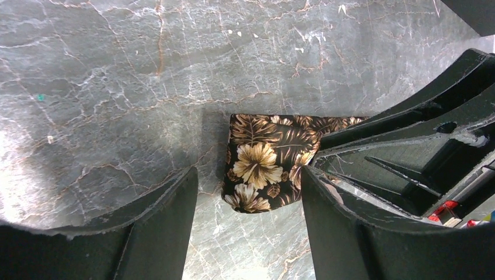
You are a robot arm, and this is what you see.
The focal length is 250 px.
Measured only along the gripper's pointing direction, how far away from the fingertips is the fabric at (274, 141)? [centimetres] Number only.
1.6
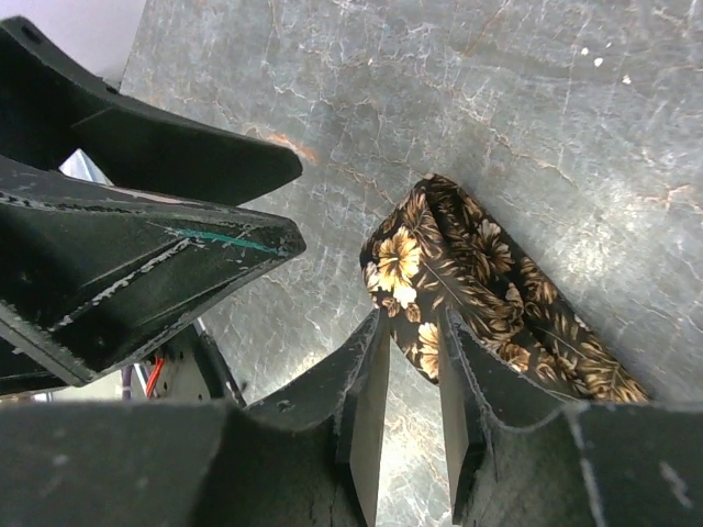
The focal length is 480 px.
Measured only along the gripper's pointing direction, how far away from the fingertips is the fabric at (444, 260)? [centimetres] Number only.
2.9
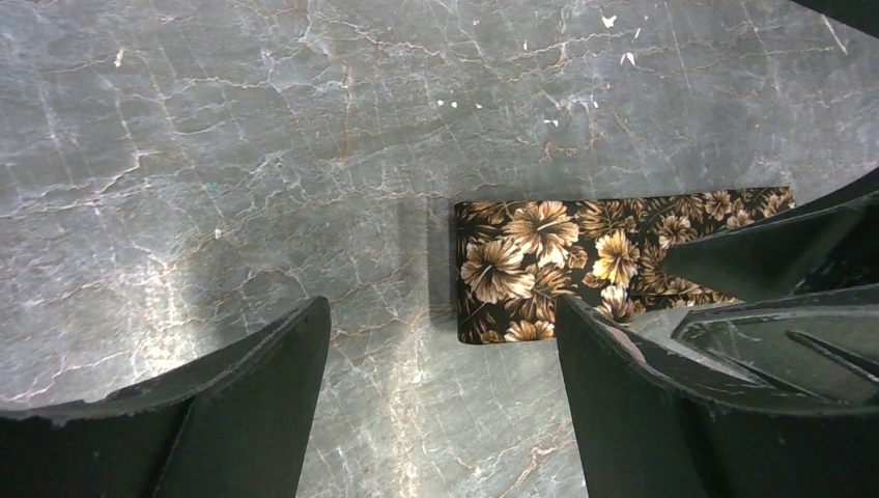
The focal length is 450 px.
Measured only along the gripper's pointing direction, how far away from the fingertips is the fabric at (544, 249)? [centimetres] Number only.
3.6
